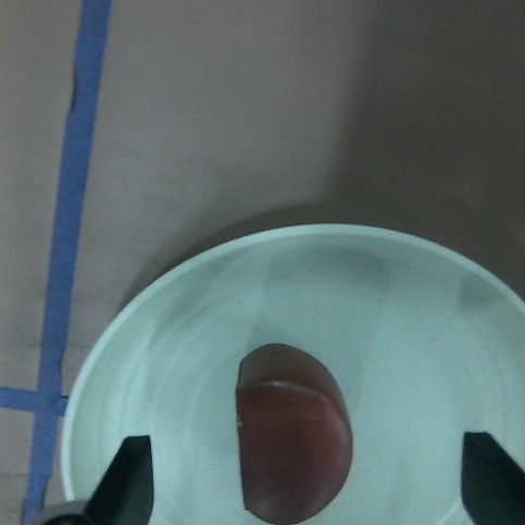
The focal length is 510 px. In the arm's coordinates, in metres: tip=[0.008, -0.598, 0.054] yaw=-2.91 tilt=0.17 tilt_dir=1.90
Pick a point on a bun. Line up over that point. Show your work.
Bun: pixel (293, 432)
Spot straight below the gripper: (299, 418)
Error right in the image ≈ -0.002 m
Error up in the image ≈ -0.005 m
Image right, in the arm's axes = (cos(yaw), sin(yaw)) = (cos(-2.91), sin(-2.91)) = (-0.973, -0.230)
Image up, in the arm's axes = (-sin(yaw), cos(yaw)) = (0.230, -0.973)
Move = error right × image right + error up × image up = -0.002 × (-0.973, -0.230) + (-0.005) × (0.230, -0.973) = (0.001, 0.005) m
Target = tip + move = (0.008, -0.598) + (0.001, 0.005) = (0.009, -0.593) m
Length of the move = √(0.001² + 0.005²) = 0.005 m
Lined up to begin with (within 0.02 m)? 0.005 < 0.02, so yes
